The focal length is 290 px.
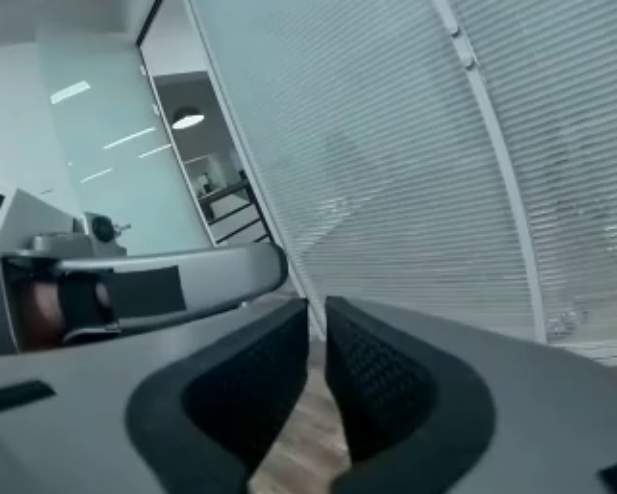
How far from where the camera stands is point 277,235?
1631 mm

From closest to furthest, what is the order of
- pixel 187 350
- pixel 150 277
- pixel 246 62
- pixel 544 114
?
pixel 187 350 < pixel 150 277 < pixel 544 114 < pixel 246 62

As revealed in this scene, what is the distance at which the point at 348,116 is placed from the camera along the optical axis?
0.994m

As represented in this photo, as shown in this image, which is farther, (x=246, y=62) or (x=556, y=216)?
(x=246, y=62)

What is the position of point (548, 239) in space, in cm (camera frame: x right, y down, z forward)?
(74.1, 2.0, 76.5)

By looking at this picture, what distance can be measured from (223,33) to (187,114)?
1.229m

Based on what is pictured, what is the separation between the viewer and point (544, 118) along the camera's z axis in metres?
0.606

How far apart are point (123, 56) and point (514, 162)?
9.025 feet

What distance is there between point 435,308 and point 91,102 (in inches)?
103.22

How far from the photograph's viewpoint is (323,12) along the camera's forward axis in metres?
0.822

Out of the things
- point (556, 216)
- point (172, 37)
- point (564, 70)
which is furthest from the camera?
point (172, 37)

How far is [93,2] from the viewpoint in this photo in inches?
61.49

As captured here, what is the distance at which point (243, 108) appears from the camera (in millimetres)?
1330

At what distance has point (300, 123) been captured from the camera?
1150mm

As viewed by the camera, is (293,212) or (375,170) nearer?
(375,170)

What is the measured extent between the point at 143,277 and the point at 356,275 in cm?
130.8

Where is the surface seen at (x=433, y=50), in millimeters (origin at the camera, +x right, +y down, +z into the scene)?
(387, -569, 693)

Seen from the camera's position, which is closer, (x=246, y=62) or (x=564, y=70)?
(x=564, y=70)

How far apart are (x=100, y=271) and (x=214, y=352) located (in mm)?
82

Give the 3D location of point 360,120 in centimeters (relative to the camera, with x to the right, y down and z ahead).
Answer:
(19.3, -45.6, 97.5)

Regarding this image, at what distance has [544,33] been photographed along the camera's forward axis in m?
0.485

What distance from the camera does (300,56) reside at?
38.63 inches

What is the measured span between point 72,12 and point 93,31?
0.282 metres
